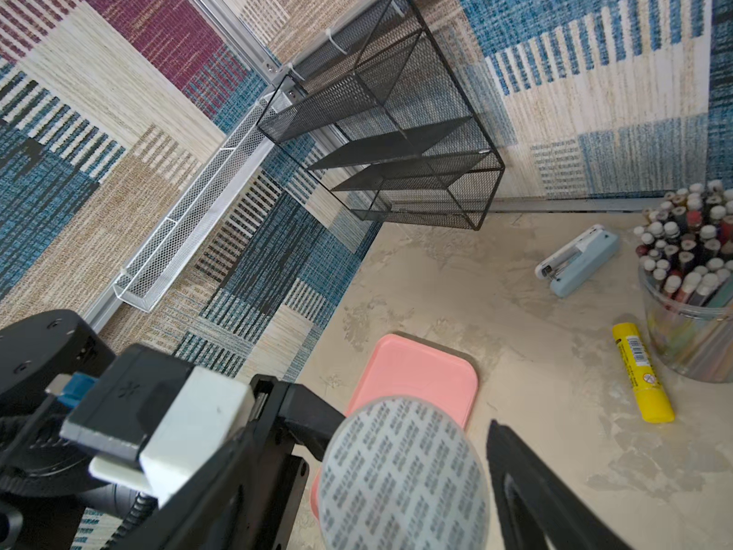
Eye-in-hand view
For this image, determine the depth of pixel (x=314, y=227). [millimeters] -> 794
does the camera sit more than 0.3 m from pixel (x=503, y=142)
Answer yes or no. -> Yes.
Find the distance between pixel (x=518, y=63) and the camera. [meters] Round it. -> 0.40
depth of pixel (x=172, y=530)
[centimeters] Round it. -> 6
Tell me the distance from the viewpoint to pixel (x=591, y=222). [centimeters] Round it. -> 46
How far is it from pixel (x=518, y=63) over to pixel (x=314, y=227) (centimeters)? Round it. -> 54
